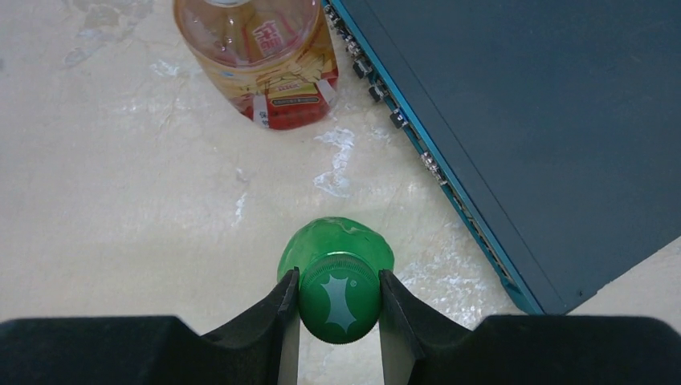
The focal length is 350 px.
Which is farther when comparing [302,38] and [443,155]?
[443,155]

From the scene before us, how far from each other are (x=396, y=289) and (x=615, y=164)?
0.24 m

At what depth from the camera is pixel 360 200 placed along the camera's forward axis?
11.77 inches

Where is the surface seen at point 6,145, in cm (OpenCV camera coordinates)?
(-29.1, -4.4, 29.5)

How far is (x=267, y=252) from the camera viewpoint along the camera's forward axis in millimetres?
298

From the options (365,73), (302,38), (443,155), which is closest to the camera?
(302,38)

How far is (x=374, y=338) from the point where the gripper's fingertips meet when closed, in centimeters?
17.7

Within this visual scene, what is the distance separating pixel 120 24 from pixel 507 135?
33.3 cm

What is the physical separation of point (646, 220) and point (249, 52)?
29.9 centimetres

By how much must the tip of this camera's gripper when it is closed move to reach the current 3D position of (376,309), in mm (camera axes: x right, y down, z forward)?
(13, 5, -20)

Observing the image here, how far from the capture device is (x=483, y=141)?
0.842 ft

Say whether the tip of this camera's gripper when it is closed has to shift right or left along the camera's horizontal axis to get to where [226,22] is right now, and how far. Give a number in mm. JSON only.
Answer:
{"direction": "left", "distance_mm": 48}

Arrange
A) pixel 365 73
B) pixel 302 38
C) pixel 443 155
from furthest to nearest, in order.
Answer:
pixel 365 73 > pixel 443 155 > pixel 302 38

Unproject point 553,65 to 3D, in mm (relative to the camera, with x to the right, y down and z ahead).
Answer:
(154, -98, 257)

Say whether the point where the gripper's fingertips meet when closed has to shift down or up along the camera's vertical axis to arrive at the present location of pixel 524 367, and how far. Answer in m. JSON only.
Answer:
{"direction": "up", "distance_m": 0.018}

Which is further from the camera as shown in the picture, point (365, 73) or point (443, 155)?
point (365, 73)

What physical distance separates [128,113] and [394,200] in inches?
9.47

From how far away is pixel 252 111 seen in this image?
0.27 m

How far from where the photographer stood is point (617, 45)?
257 mm

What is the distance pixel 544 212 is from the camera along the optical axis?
0.844 ft

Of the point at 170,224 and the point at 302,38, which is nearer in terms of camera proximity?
the point at 302,38

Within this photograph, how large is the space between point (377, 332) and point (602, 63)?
0.903 feet

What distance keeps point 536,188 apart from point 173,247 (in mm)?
296

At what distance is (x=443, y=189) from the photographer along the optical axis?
0.962 ft

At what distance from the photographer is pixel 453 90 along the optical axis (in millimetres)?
257

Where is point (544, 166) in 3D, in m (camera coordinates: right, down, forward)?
(0.147, -0.022, 0.257)

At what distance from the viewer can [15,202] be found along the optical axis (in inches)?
11.60
